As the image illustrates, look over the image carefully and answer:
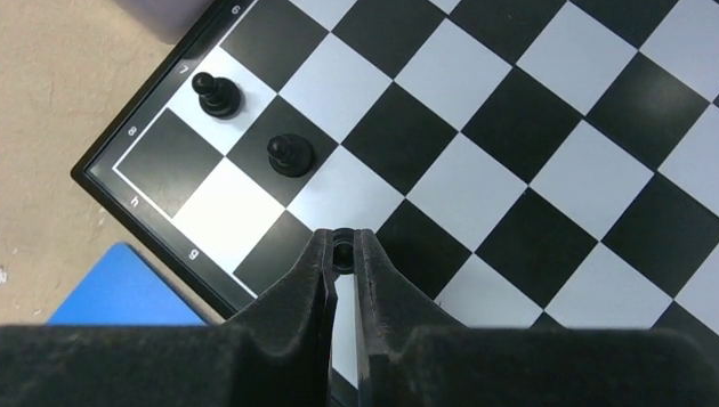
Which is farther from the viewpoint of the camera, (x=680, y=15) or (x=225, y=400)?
(x=680, y=15)

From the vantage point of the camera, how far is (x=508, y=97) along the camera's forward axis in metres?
0.182

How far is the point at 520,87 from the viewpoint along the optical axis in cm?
18.2

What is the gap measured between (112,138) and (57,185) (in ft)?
0.132

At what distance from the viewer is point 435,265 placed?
0.591 feet

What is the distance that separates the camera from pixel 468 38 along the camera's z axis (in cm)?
18.5

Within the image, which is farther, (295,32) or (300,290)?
(295,32)

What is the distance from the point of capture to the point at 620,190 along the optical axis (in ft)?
0.582

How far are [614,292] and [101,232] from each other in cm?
20.2

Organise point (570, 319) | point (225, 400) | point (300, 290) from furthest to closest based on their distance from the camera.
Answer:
point (570, 319)
point (300, 290)
point (225, 400)

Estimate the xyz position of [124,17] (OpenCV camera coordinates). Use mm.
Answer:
(-104, -82, 213)

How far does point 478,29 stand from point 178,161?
12.5 cm

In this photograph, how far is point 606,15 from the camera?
0.182m

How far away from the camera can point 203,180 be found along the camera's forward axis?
0.618ft

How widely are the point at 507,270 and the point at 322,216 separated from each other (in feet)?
0.228

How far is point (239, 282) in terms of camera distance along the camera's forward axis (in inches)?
7.27

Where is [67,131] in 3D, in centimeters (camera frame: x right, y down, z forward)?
(-12.7, -3.1, 21.1)

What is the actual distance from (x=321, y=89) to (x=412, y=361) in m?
0.165

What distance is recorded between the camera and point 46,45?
0.704ft

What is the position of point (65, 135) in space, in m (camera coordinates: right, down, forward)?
(-0.128, -0.030, 0.211)

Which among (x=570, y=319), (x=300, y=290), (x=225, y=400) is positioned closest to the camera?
(x=225, y=400)

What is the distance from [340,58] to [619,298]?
133 millimetres
